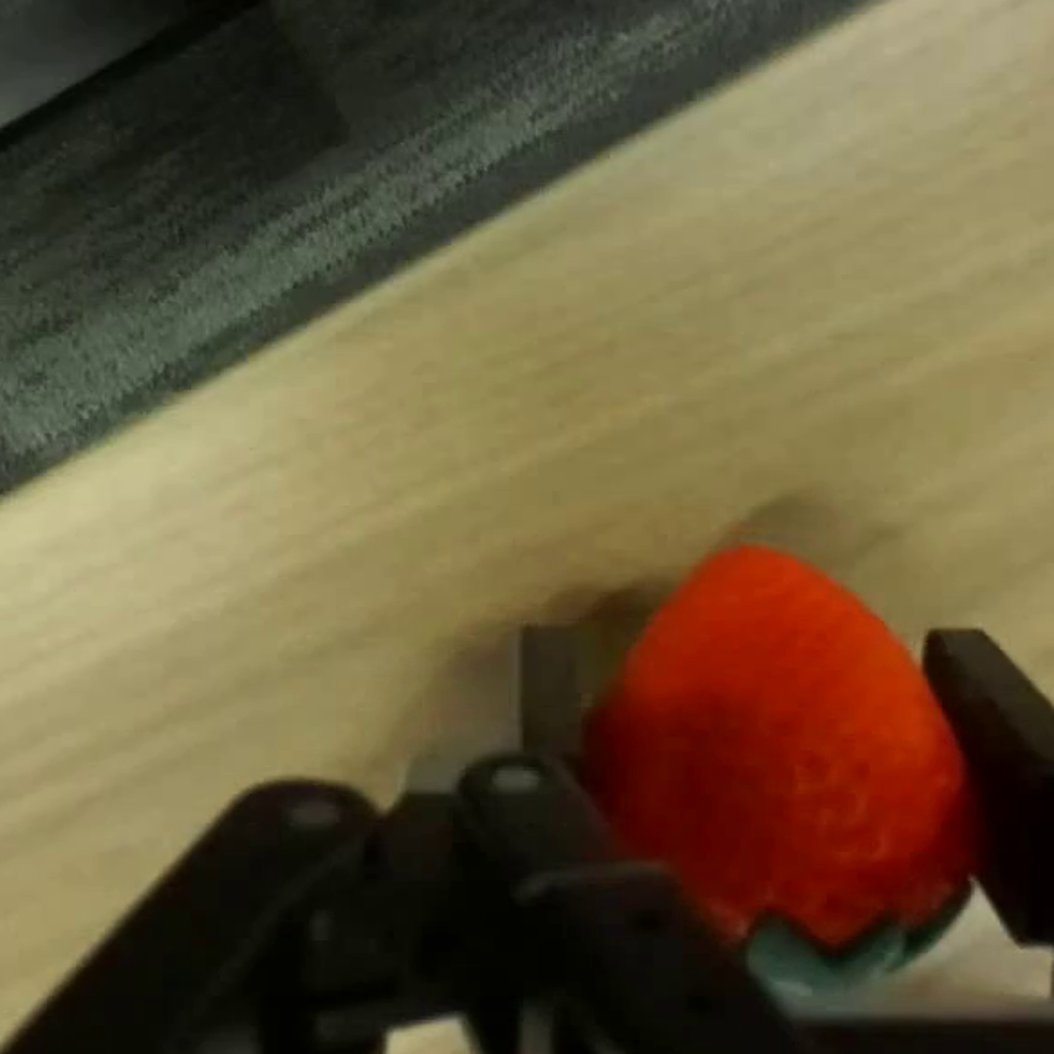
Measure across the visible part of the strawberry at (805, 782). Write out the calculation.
Physical size ≈ 4.8 cm
Endpoints: (642, 627), (952, 922)
Size in pixels = √((952 - 642)² + (922 - 627)²) = 428 px
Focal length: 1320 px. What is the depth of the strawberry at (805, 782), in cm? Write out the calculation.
Depth = focal length × physical size / size in pixels = 1320 × 4.8 / 428 = 14.8 cm
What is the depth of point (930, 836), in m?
0.140
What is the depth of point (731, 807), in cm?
14.2
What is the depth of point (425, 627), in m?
0.184
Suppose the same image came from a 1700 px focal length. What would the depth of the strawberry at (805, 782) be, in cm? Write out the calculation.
Depth = focal length × physical size / size in pixels = 1700 × 4.8 / 428 = 19.1 cm
